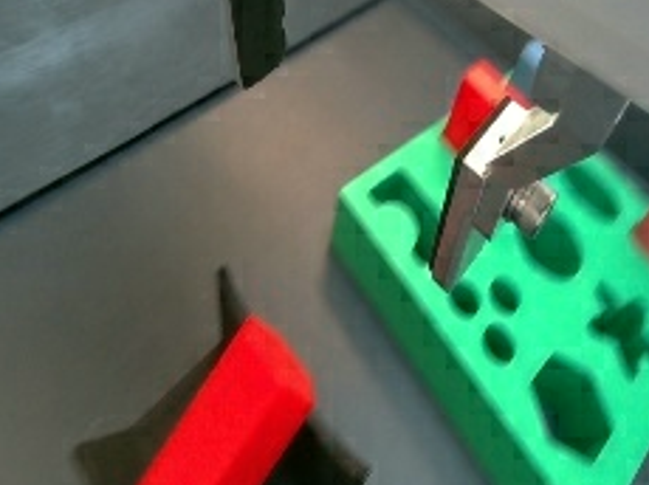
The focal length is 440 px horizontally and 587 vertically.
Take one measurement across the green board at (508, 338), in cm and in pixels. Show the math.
Actual span ≈ 19.2 cm
Edge pixels: (432, 390), (638, 251)
Span in pixels = √((638 − 432)² + (390 − 251)²) = 249 px
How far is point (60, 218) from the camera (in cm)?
34.2
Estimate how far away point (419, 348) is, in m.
0.316
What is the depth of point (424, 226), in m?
0.355
